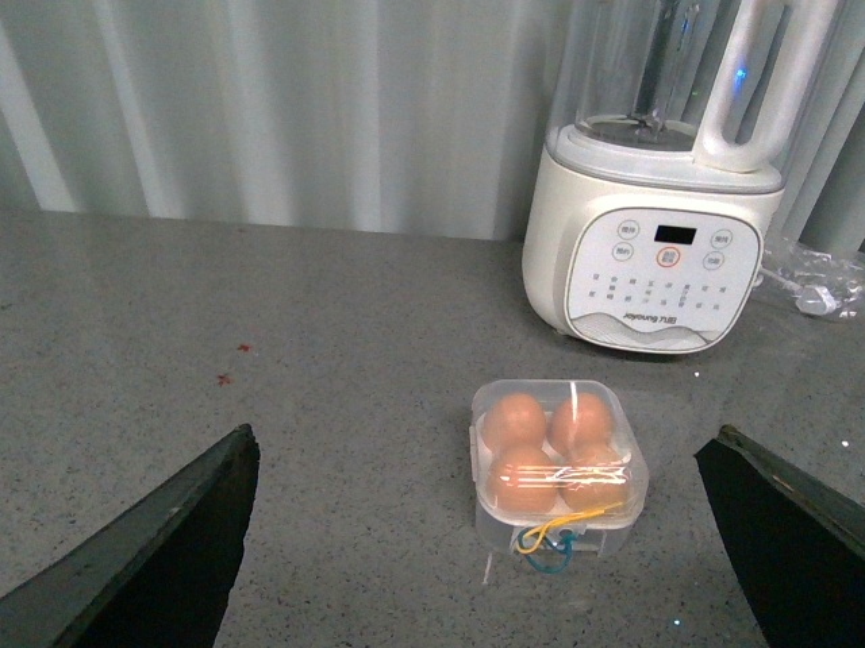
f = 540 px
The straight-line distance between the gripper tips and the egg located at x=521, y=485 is 22 cm.
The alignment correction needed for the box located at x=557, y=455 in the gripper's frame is 7 cm right and 17 cm down.
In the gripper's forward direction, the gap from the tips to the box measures 18 cm.
